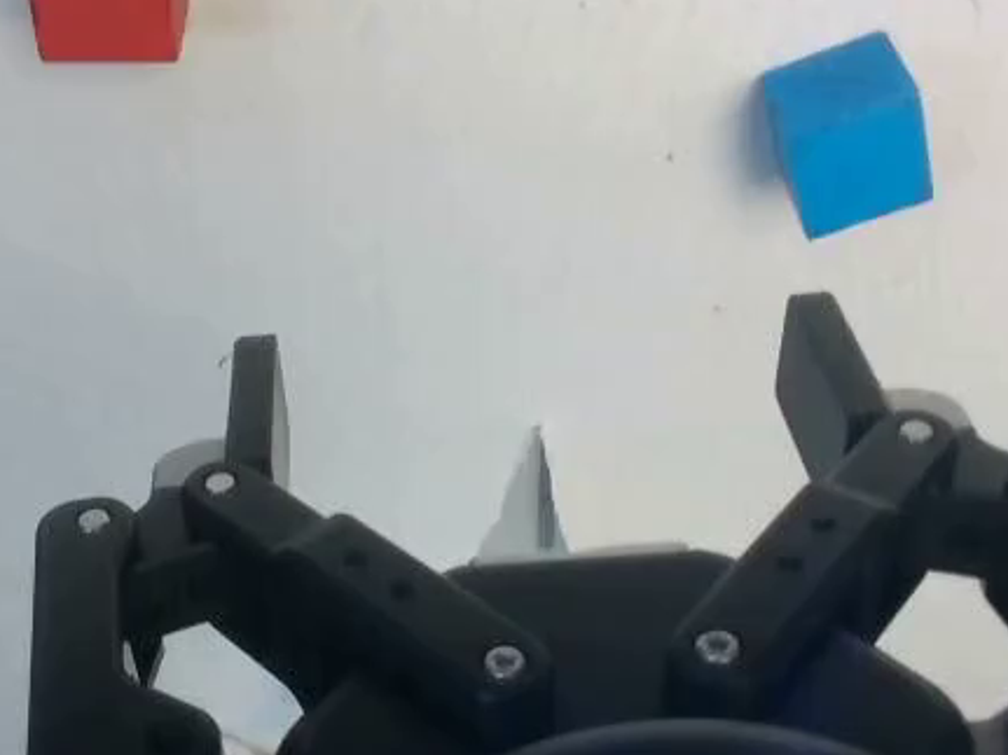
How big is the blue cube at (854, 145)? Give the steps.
Actual size ≈ 6.7 cm
Edge pixels: (823, 52), (879, 216)
Size in the image = sqrt((879 - 823)^2 + (216 - 52)^2) = 173 px
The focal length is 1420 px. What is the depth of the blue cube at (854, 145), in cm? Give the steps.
Distance from the camera = focal length * actual size / size in the image = 1420 * 6.7 / 173 = 55.0 cm
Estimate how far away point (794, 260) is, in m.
0.628
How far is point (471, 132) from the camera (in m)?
0.583
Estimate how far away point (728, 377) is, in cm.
67.5
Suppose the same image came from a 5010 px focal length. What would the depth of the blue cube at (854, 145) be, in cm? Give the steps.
Distance from the camera = focal length * actual size / size in the image = 5010 * 6.7 / 173 = 194.0 cm
